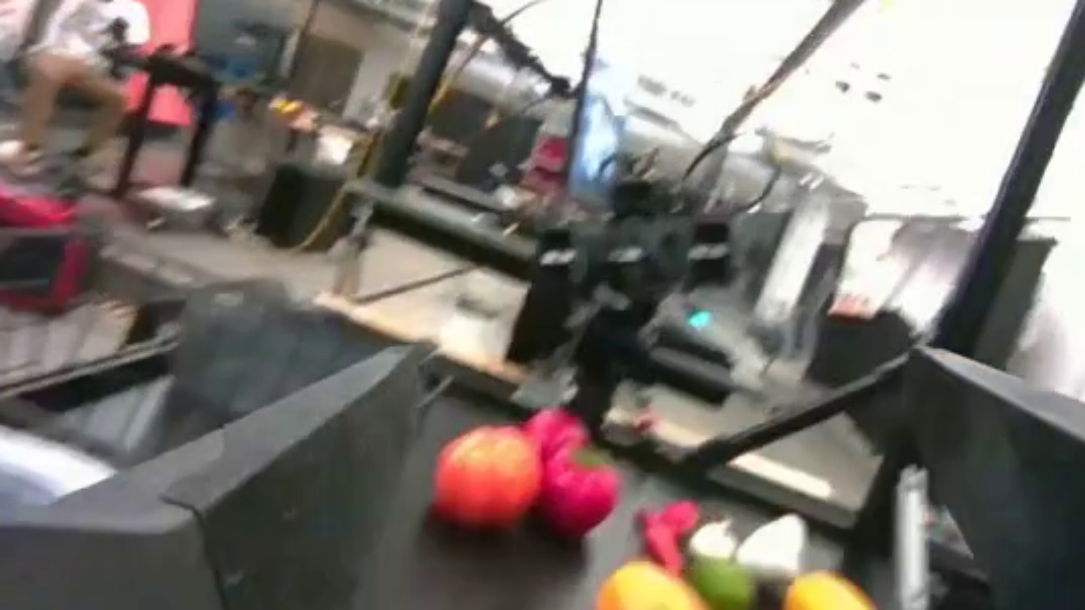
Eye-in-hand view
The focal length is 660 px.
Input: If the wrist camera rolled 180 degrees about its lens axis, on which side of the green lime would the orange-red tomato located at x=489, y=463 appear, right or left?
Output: Right.
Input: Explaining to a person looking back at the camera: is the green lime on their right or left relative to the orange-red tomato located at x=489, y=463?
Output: Left.
